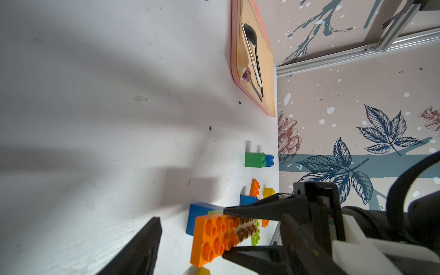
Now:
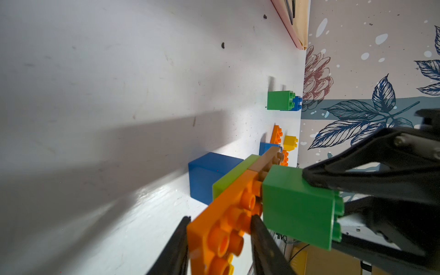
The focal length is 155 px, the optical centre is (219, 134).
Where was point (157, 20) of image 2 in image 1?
[173, 124]
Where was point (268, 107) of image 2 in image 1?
[246, 165]
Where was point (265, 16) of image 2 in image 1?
[239, 102]
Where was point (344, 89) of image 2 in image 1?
[311, 146]
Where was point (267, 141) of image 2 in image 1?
[247, 193]
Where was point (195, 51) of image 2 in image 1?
[193, 136]
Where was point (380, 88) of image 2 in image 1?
[338, 147]
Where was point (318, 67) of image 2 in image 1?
[288, 128]
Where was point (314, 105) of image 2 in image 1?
[289, 159]
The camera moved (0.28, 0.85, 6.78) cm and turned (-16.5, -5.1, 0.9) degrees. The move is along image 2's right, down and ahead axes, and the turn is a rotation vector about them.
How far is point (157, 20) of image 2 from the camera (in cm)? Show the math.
Match in image 1: (173, 124)
Lens distortion: small, but non-square pixels can throw off triangulation
Depth ≈ 9.7 cm
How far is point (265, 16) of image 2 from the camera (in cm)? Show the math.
Match in image 1: (239, 102)
Lens distortion: small, but non-square pixels can throw off triangulation
Depth ≈ 23.9 cm
